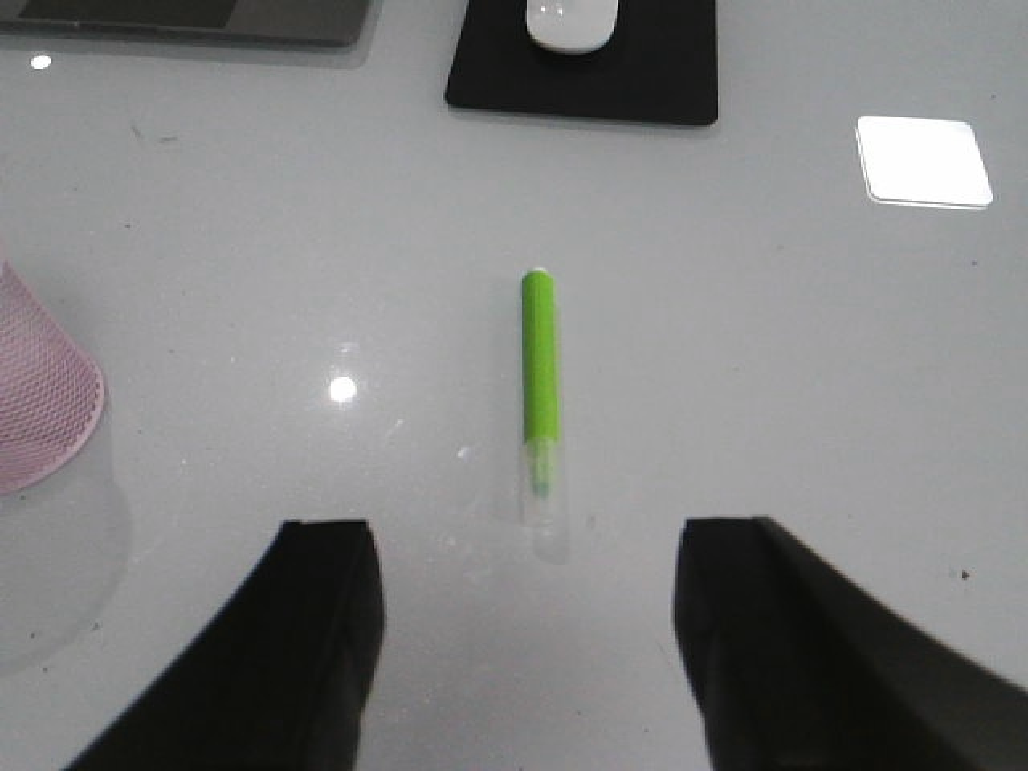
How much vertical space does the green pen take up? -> ~1.5 centimeters
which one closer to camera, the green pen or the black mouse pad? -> the green pen
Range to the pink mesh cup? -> ~33.6 centimeters
